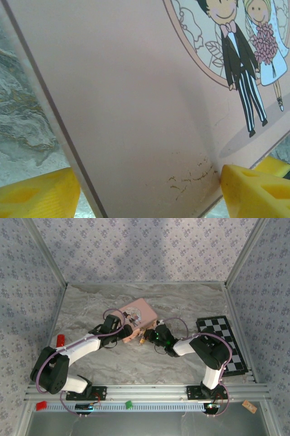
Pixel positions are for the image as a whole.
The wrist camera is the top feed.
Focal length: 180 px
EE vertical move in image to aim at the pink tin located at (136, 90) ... up
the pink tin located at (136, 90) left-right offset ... left by 0.6 centimeters
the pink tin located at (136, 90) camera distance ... 7.5 centimeters
